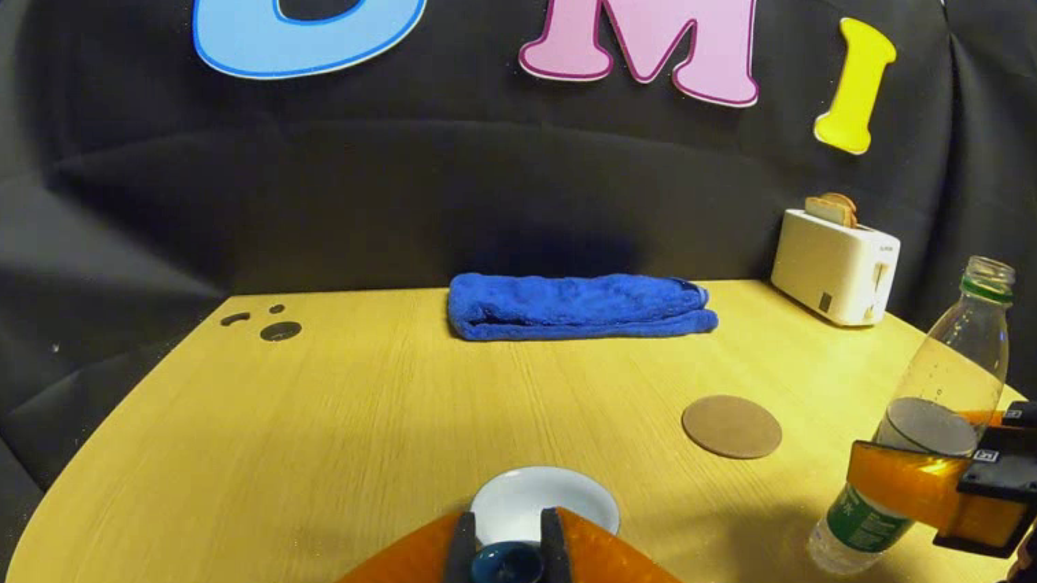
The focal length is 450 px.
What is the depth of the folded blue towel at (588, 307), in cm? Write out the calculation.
True size ≈ 34.8 cm
Edge pixels: (447, 307), (707, 307)
Apparent size = 707 - 447 = 260 px
Distance from the camera = focal length × true size / apparent size = 450 × 34.8 / 260 = 60.2 cm
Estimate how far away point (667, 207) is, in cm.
61.4
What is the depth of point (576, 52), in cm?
45.3
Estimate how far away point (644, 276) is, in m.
0.68
